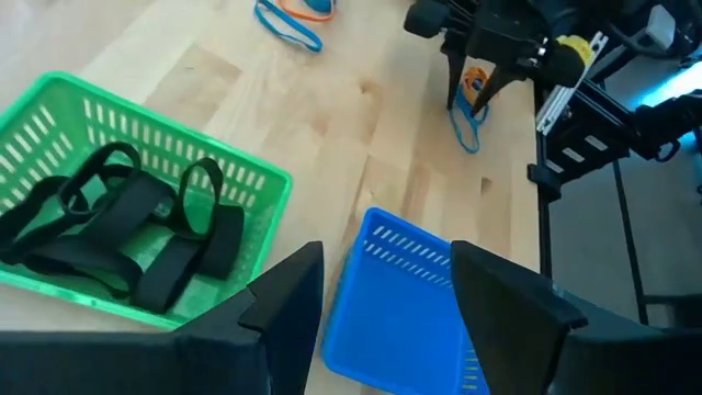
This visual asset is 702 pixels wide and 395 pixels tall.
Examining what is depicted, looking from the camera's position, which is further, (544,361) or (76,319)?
(76,319)

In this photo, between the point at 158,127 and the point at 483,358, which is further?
the point at 158,127

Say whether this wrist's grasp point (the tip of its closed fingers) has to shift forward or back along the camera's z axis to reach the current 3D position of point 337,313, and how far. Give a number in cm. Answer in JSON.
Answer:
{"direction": "forward", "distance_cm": 10.7}

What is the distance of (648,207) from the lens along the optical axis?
7.541 ft

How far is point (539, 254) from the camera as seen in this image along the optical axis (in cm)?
40.5

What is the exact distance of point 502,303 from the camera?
0.076 m

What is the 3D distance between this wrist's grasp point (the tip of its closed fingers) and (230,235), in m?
0.157

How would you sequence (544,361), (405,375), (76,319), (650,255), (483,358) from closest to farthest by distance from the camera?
(544,361) → (483,358) → (76,319) → (405,375) → (650,255)

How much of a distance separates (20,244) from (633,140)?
79.8 cm

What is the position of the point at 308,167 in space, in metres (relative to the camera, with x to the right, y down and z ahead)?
(-0.040, -0.030, 0.317)

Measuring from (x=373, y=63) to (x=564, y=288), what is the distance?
164.9cm

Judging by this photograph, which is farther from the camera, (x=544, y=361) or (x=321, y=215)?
(x=321, y=215)

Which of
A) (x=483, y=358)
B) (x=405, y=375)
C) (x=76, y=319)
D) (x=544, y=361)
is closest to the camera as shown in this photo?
(x=544, y=361)

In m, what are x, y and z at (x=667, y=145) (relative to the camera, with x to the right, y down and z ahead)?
(0.572, -0.101, 0.641)

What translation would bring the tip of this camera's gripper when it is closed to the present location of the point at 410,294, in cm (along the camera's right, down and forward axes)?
(3.9, 6.2, 19.7)

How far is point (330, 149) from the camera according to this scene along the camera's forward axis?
33.5 cm

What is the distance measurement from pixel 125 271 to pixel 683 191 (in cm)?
355.5

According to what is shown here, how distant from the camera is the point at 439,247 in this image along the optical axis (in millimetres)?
274

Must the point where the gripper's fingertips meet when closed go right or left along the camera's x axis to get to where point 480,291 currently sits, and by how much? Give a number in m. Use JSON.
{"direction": "right", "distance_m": 0.021}

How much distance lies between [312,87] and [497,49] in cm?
17.7

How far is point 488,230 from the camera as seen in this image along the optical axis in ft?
1.260

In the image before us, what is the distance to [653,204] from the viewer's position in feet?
7.684

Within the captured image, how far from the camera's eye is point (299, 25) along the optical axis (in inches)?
14.91

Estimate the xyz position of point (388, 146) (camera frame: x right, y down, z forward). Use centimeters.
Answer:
(3.6, -5.7, 37.1)

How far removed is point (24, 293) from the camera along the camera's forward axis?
200mm

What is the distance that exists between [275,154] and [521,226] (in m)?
0.290

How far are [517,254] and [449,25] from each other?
0.256m
